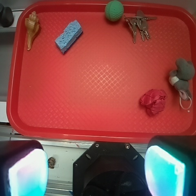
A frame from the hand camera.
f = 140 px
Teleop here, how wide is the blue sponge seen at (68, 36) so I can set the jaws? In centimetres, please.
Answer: approx. 3.0 centimeters
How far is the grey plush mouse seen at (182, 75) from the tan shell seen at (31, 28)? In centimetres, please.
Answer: approx. 32.6 centimeters
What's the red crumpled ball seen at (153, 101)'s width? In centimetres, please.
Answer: approx. 4.8 centimeters
